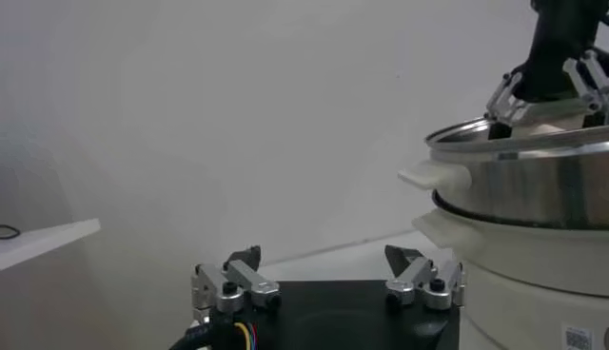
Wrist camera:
can see the steamer wall: Yes
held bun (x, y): No held bun visible
